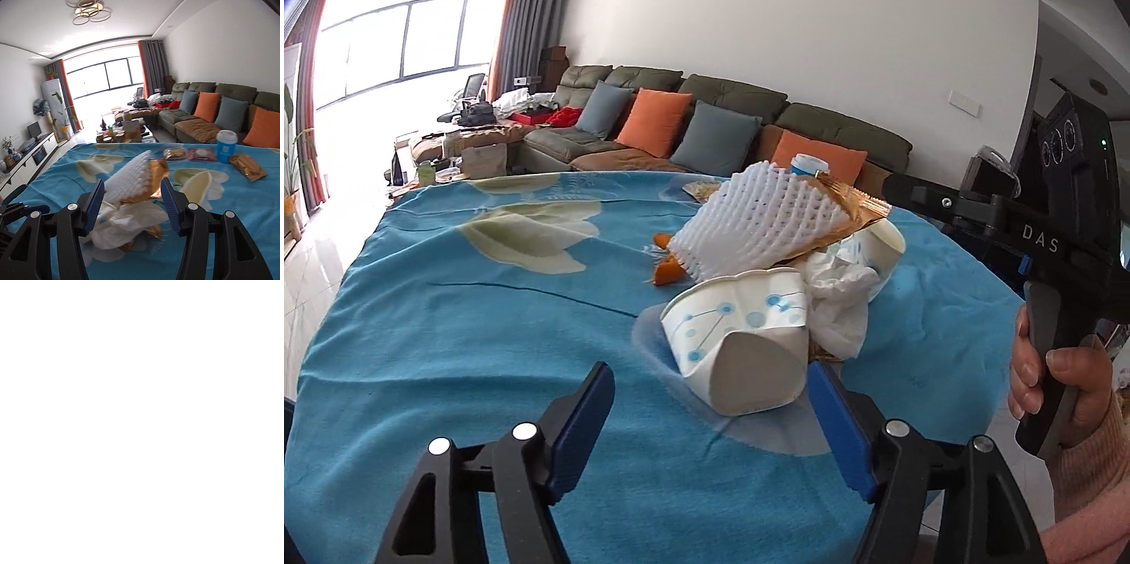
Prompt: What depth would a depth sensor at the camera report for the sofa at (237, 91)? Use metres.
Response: roughly 1.22 m

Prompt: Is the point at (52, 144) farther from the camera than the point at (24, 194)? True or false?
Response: true

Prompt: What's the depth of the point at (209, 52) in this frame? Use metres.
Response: roughly 1.65 m

